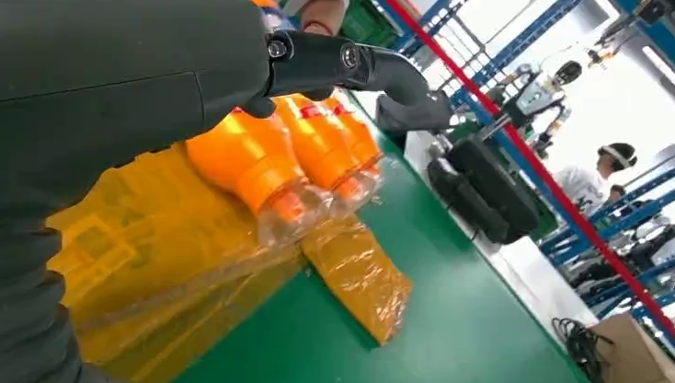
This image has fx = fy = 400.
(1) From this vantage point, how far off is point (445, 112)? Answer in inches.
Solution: It's roughly 33.6 in from the lens.
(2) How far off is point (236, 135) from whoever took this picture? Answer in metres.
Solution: Point (236, 135) sits about 0.288 m away.
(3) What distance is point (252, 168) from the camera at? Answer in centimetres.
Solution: Looks like 28.9 cm.
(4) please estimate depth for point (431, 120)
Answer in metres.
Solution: The camera is 0.830 m from point (431, 120).
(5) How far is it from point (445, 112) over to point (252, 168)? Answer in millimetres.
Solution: I get 653 mm.
